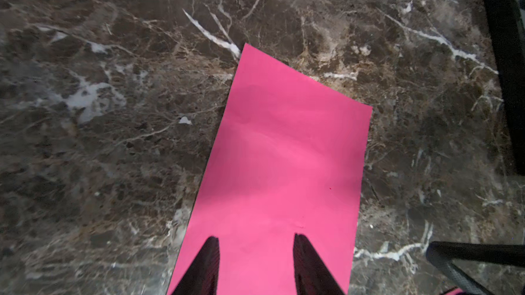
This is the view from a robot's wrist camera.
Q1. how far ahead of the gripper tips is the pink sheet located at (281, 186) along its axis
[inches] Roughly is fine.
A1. Close to 3 inches.

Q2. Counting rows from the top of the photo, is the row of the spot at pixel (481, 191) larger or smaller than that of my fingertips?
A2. The row number is smaller for the spot at pixel (481, 191).

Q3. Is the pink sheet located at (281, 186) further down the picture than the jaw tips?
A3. No.

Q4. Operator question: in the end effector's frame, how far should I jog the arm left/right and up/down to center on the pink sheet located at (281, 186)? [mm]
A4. Move 23 millimeters to the right and 28 millimeters down.

